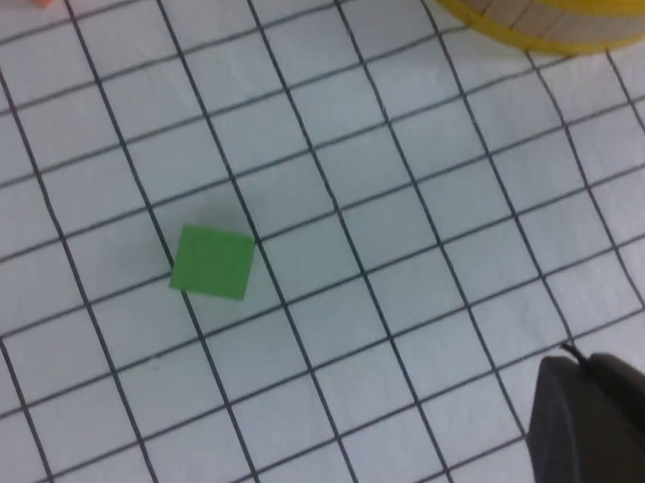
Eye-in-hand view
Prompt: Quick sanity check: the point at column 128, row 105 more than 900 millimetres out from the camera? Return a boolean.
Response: false

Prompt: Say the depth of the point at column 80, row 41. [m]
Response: 0.362 metres from the camera.

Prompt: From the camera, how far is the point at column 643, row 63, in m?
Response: The point at column 643, row 63 sits about 0.388 metres away.

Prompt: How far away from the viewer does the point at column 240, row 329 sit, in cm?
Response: Looks like 34.5 centimetres.

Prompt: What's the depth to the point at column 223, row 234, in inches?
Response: Maybe 12.7 inches.

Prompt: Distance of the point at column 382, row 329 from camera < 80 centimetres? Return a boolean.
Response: true

